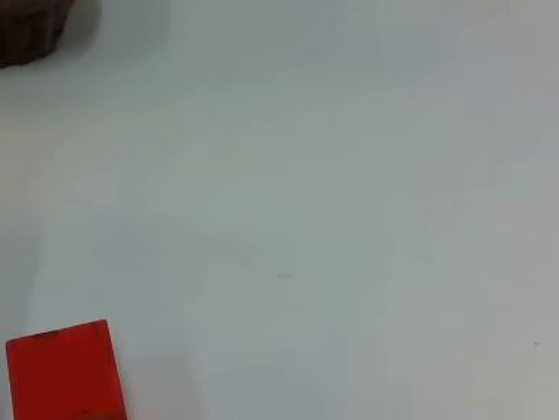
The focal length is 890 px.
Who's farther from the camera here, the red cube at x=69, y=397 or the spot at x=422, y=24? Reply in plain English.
When the red cube at x=69, y=397 and the spot at x=422, y=24 are compared by camera distance, the farther is the spot at x=422, y=24.
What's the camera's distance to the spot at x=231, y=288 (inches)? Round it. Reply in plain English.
In this image, the depth of the spot at x=231, y=288 is roughly 19 inches.
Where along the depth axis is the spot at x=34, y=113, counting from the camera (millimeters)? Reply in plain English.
In camera coordinates, the spot at x=34, y=113 has a depth of 584 millimeters.
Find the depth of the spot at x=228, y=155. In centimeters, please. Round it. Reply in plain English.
The estimated depth of the spot at x=228, y=155 from the camera is 56 centimeters.
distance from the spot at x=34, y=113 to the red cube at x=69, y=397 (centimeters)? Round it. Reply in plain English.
In the real scene, the spot at x=34, y=113 and the red cube at x=69, y=397 are separated by 26 centimeters, point to point.
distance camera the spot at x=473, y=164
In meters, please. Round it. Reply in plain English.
The z-distance from the camera to the spot at x=473, y=164 is 0.56 meters.
